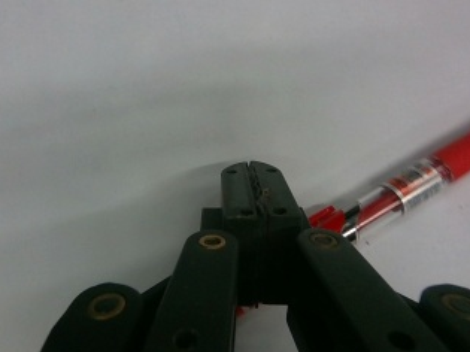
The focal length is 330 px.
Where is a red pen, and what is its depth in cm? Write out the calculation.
Pixel: (417, 184)
Endpoints: (420, 161), (437, 191)
Apparent span = √((437 − 420)² + (191 − 161)²) = 34 px
Real span ≈ 1.1 cm
Distance = focal length × real span / apparent span = 330 × 1.1 / 34 = 10.7 cm
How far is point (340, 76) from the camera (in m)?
0.123
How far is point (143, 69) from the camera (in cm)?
12.6
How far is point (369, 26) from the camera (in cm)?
12.8
